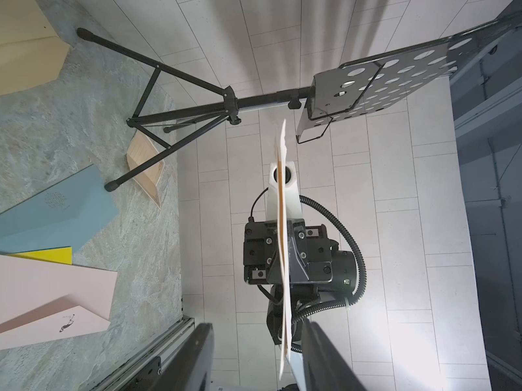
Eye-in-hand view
The gap from the gripper tips to the cream envelope is around 414 mm.
